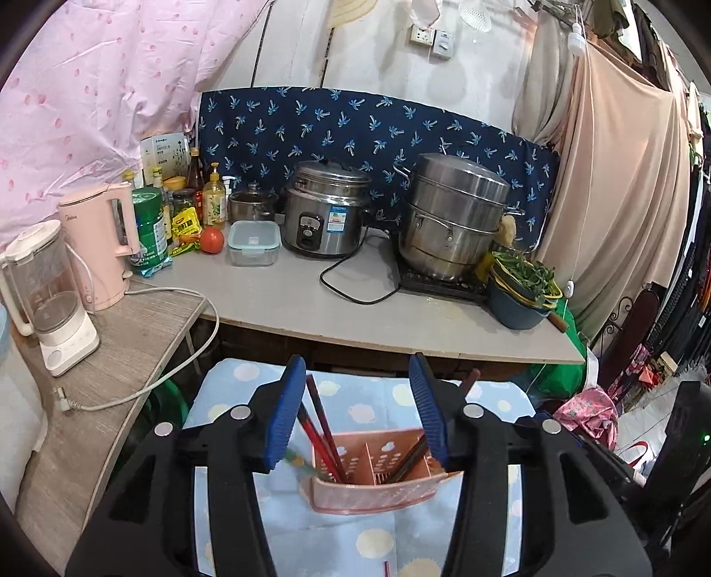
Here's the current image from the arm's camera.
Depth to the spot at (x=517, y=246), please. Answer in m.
0.925 m
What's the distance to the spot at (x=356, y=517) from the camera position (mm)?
276 mm
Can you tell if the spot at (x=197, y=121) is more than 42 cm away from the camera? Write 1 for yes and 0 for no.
1
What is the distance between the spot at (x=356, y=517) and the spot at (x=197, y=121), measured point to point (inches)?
50.2 in
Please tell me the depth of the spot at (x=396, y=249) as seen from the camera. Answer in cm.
85.1 cm
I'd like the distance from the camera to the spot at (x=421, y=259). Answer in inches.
28.6 in
